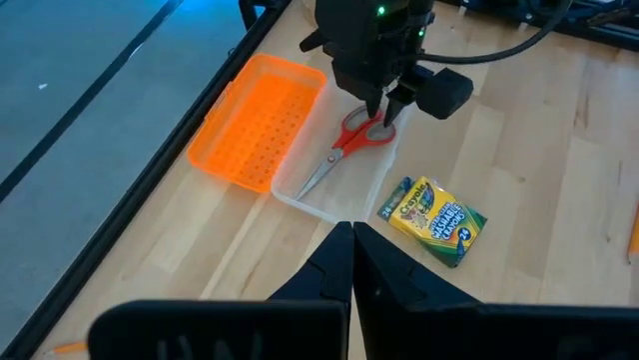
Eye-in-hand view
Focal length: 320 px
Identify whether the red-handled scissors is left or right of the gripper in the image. right
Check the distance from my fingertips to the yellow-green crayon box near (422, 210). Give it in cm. 31.9
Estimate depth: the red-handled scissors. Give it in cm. 48.0
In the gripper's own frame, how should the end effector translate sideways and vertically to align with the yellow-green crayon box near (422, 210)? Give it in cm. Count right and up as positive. 11.5, -11.6
